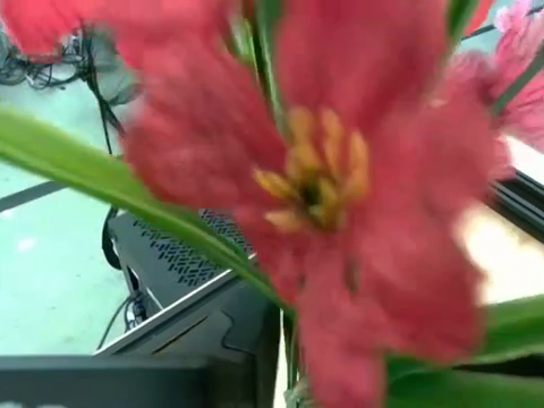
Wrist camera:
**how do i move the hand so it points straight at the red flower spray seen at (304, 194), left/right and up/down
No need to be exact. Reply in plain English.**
I'd say 0 cm to the left and 3 cm up.

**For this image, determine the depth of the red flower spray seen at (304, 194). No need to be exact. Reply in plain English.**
That's 7 cm.

